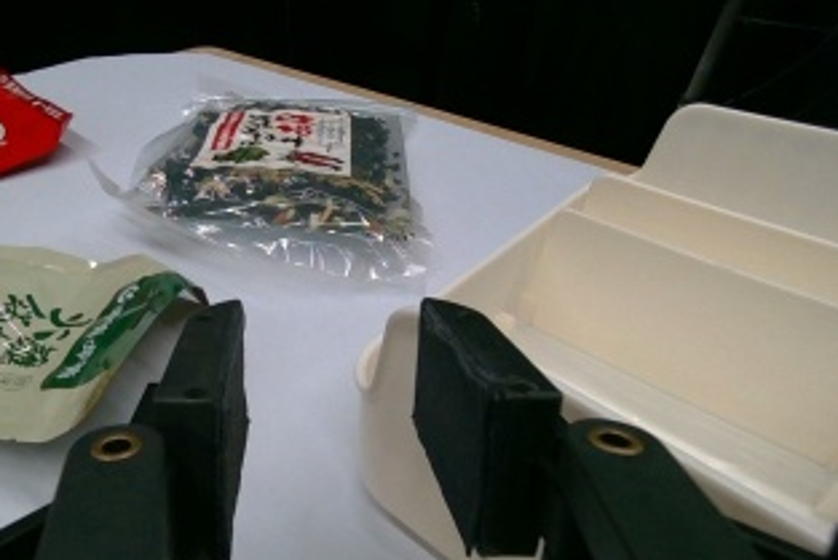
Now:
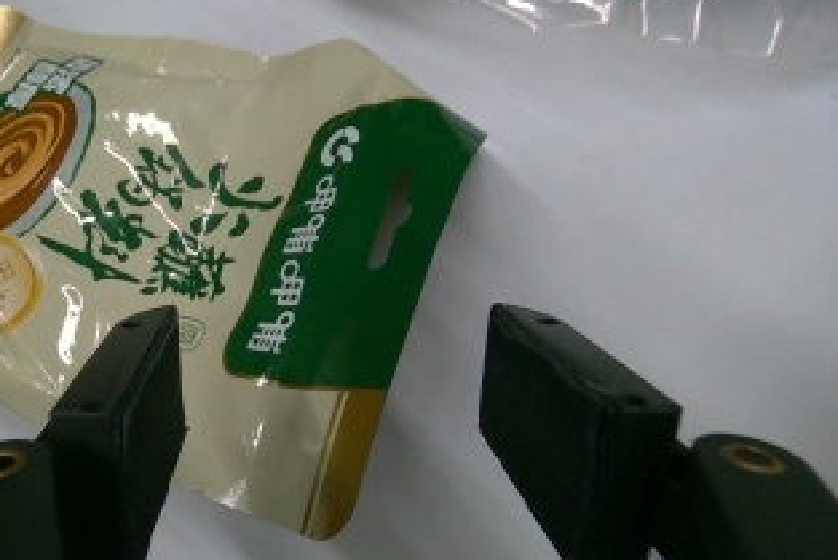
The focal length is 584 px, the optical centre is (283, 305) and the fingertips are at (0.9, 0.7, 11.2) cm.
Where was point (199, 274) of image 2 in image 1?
[33, 356]
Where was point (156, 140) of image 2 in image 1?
[20, 291]
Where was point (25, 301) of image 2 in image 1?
out of view
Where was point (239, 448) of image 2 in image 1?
[41, 416]
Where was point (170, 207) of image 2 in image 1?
[21, 325]
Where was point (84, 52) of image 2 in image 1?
out of view
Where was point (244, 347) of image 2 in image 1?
[55, 378]
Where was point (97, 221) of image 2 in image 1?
out of view
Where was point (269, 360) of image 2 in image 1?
[69, 380]
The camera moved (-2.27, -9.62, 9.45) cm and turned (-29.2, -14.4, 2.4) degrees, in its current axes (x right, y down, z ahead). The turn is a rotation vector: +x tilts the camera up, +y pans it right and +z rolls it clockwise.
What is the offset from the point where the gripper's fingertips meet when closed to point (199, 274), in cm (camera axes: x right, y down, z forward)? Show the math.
Same point in image 1: (33, 356)
Lens distortion: small
Without the rotation = (33, 356) rotated by (29.2, 14.4, -2.4) degrees = (178, 57)
Shift in y = 57 - 274 = -217 px
Pixels from centre = 57 - 305 = -248 px
Depth = (focal length * move down - pixels from centre * move ahead) / shift = (584 * (-9.62) - (-248) * 9.45) / (-217) = (-5618.08 - (-2343.6)) / (-217) = -3274.48 / (-217) = 15.1 cm
Right of the camera = (x - centre x) * depth / focal length = (199 - 283) * 15.1 / 584 = -2.2 cm
Down from the camera = (y - centre y) * depth / focal length = (274 - 305) * 15.1 / 584 = -0.8 cm
From the fingertips = (right, down, depth) - fingertips = (-2.2, -0.8, 15.1) - (0.9, 0.7, 11.2) = (-3.1, -1.5, 3.9) cm
Is that point where the fingertips would close? no
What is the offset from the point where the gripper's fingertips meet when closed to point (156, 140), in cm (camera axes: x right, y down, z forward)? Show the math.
Same point in image 1: (20, 291)
Lens distortion: small
Without the rotation = (20, 291) rotated by (29.2, 14.4, -2.4) degrees = (152, -16)
Shift in y = -16 - 140 = -156 px
Pixels from centre = -16 - 305 = -321 px
Depth = (focal length * move down - pixels from centre * move ahead) / shift = (584 * (-9.62) - (-321) * 9.45) / (-156) = (-5618.08 - (-3033.45)) / (-156) = -2584.63 / (-156) = 16.6 cm
Right of the camera = (x - centre x) * depth / focal length = (156 - 283) * 16.6 / 584 = -3.6 cm
Down from the camera = (y - centre y) * depth / focal length = (140 - 305) * 16.6 / 584 = -4.7 cm
From the fingertips = (right, down, depth) - fingertips = (-3.6, -4.7, 16.6) - (0.9, 0.7, 11.2) = (-4.5, -5.4, 5.4) cm
Is that point where the fingertips would close? no
